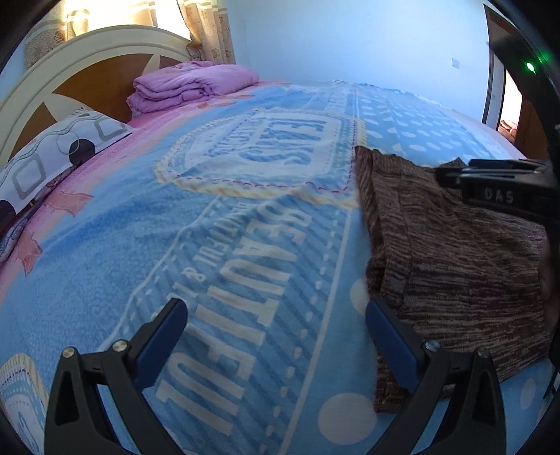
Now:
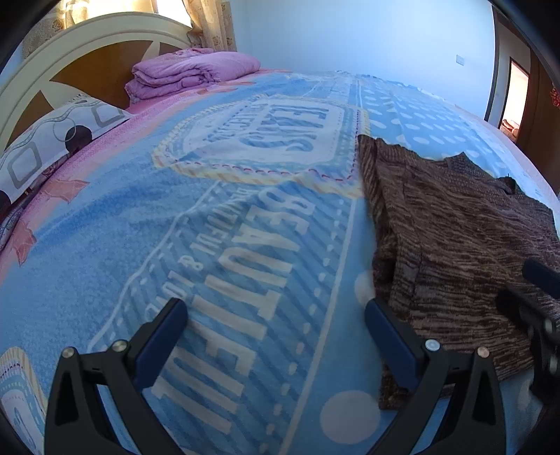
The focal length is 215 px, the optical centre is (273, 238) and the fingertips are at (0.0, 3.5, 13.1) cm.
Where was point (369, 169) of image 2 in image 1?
[366, 181]
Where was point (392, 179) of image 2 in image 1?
[387, 190]
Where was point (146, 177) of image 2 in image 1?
[150, 193]
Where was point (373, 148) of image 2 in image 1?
[369, 160]
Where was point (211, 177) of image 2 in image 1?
[212, 192]
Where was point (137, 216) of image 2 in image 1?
[141, 230]
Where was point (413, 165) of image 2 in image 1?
[408, 173]
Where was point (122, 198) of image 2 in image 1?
[127, 212]
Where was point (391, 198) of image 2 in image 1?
[384, 209]
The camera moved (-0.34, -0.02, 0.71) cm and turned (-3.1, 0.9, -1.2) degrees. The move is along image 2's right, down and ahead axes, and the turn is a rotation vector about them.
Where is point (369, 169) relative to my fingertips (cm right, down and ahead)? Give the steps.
Same point in image 1: (366, 181)
Lens distortion: too large to triangulate
Depth by eye ≈ 18.0 cm
Right of the camera ≈ 9.1 cm
Down from the camera ≈ -6.5 cm
From the fingertips = (right, down, depth) − fingertips = (9.1, -6.5, 18.0) − (0.0, 3.5, 13.1) = (9.1, -10.0, 4.9) cm
Would the fingertips close on that exact spot? no
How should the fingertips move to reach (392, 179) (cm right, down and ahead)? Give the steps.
Same point in image 1: (387, 190)
Lens distortion: too large to triangulate
Depth by eye ≈ 16.7 cm
Right of the camera ≈ 10.7 cm
Down from the camera ≈ -5.3 cm
From the fingertips = (right, down, depth) − fingertips = (10.7, -5.3, 16.7) − (0.0, 3.5, 13.1) = (10.7, -8.8, 3.6) cm
Would the fingertips close on that exact spot? no
